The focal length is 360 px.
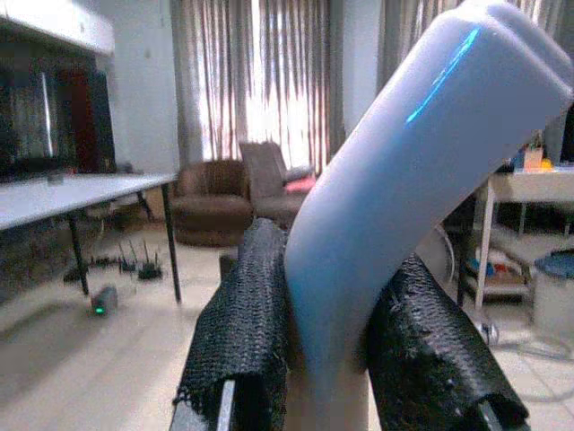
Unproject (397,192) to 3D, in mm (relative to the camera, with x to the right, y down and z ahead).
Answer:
(19, -3, 63)

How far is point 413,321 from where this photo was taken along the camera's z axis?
0.061 m

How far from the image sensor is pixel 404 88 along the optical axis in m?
0.064

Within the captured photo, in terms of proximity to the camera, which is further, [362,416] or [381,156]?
[362,416]

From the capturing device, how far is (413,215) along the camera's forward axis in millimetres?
64

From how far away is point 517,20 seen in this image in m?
0.062

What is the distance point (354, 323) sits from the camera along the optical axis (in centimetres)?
7.0

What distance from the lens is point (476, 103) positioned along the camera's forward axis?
61 mm

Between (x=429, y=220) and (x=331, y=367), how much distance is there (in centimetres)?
3.6

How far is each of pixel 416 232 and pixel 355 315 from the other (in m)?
0.020

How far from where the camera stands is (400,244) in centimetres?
6.5

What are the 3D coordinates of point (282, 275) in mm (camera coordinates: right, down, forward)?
(-1, 13, 74)

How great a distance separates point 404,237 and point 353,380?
34mm

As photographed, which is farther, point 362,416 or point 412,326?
point 362,416

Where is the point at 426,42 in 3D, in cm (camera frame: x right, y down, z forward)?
(2.5, -3.0, 6.5)

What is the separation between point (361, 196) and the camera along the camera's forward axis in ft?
0.211

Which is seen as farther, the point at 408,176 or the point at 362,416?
the point at 362,416

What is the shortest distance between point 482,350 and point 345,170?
3.7 cm

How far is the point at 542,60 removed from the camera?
6.2 cm
